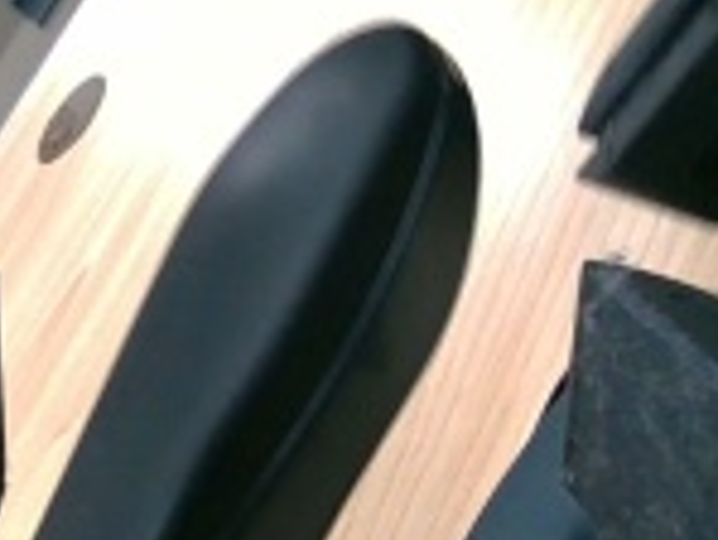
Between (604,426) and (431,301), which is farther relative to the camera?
(431,301)

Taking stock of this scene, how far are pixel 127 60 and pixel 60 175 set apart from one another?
6.2cm

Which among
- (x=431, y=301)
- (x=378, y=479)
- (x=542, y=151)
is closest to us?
(x=431, y=301)

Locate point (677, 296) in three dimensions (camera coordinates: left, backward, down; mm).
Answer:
(-26, -93, 2)

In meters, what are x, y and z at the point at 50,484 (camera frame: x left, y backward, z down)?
(0.099, -0.323, 0.069)

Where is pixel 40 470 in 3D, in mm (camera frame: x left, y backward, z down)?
(105, -332, 66)

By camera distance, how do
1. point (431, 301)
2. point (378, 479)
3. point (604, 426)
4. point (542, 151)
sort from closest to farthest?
1. point (604, 426)
2. point (431, 301)
3. point (378, 479)
4. point (542, 151)

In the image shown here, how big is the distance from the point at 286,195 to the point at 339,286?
14mm

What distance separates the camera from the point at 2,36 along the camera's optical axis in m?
1.480

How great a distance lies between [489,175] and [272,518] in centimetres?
15.9

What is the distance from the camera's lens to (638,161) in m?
0.169

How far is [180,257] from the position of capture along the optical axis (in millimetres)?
131

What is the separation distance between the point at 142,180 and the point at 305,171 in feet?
0.918

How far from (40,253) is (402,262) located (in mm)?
334

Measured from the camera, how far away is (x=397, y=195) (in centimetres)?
11.9

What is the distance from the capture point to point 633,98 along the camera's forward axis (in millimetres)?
171

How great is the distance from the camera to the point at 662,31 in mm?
166

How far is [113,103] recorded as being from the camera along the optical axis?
452 millimetres

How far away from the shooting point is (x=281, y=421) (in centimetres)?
11.5

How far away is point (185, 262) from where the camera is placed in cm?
12.9

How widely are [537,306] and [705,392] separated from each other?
0.490 ft

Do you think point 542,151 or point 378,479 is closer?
point 378,479
